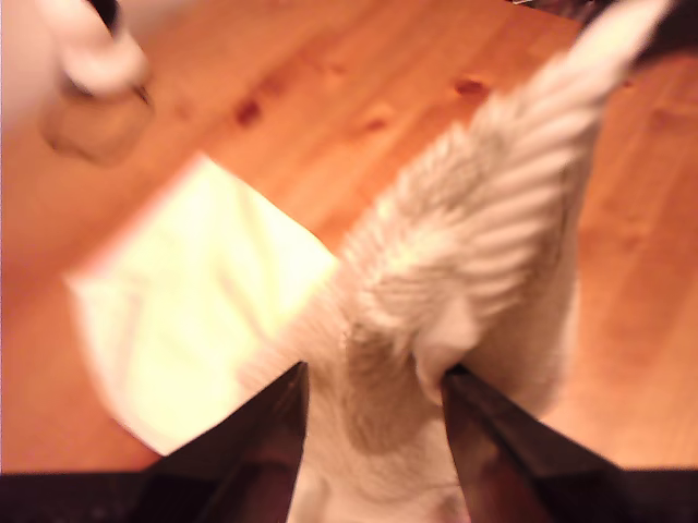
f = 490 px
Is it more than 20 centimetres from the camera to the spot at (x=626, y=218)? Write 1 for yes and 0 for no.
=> 1
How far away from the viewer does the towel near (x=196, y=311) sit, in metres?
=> 0.396 metres or so.
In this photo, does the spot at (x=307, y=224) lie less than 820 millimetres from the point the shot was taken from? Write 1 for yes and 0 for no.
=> 1
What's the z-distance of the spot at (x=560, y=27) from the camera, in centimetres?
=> 54.7 centimetres.
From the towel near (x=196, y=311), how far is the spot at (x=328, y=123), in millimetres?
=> Just about 232 millimetres.
